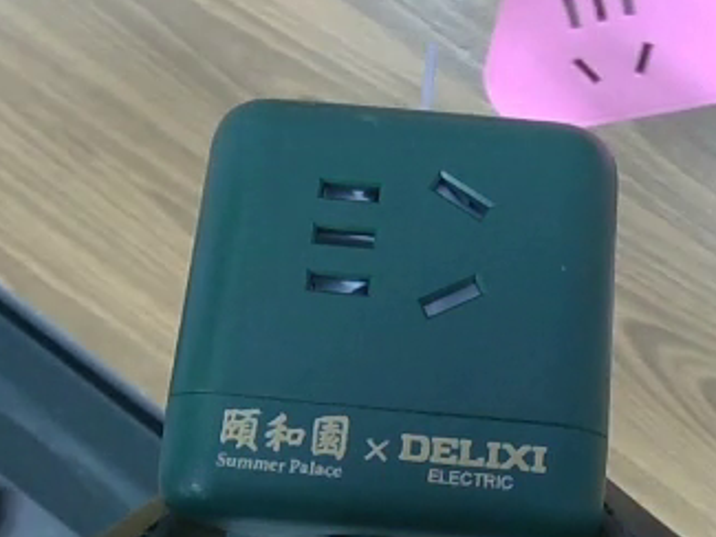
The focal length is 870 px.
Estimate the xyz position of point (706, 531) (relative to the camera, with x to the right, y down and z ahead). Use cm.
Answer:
(11.9, 9.0, 28.3)

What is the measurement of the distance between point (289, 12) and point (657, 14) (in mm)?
124

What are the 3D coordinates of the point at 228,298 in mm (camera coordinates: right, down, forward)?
(-17, 4, 114)

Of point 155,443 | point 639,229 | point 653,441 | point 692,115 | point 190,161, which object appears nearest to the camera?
point 692,115

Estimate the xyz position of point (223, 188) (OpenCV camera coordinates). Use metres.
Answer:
(-0.018, -0.010, 0.120)

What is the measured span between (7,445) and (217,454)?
16.89 inches

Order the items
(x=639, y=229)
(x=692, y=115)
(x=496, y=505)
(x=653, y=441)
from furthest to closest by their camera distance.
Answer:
(x=653, y=441), (x=639, y=229), (x=692, y=115), (x=496, y=505)

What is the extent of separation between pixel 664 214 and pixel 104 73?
0.204m

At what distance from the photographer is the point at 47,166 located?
36.9 centimetres

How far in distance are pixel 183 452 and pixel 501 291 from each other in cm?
4.5

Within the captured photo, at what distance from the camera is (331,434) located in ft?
0.350

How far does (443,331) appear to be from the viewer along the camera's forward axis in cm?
11.0

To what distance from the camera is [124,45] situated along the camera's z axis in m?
0.318

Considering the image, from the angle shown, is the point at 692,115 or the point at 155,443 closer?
the point at 692,115

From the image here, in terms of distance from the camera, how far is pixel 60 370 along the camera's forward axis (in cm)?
43.3

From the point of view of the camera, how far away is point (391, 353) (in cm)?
11.0

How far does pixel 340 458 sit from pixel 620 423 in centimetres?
19.9

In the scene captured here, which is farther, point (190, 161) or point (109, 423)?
point (109, 423)

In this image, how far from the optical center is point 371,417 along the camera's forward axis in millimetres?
107

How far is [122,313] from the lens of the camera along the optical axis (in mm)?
390

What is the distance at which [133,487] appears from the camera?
0.446 m

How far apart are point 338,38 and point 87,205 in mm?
148

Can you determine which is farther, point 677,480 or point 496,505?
point 677,480
